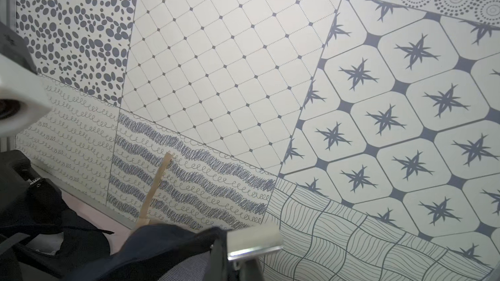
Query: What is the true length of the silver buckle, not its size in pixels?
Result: Roughly 0.019m at its longest.
